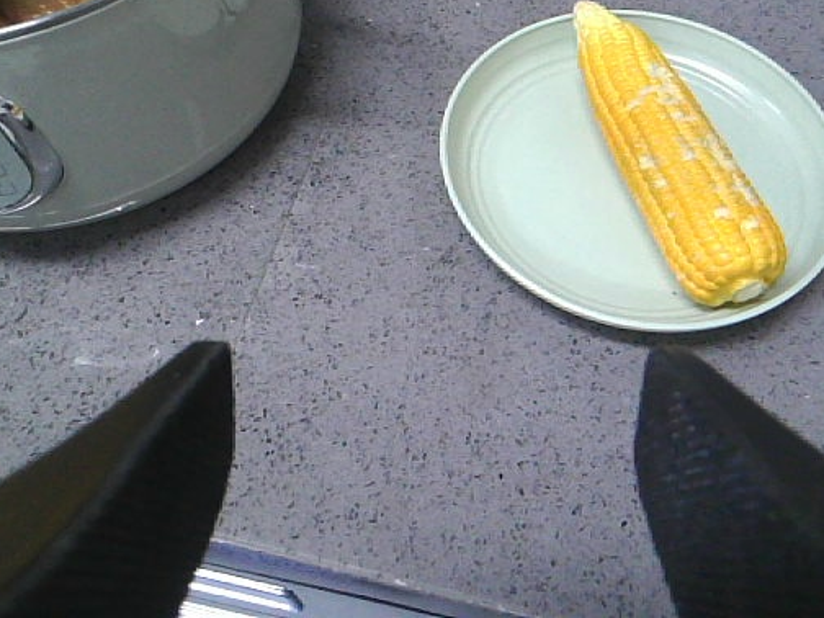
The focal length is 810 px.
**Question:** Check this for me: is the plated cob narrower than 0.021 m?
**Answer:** Nope

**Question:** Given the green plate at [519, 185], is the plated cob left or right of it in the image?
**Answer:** Right

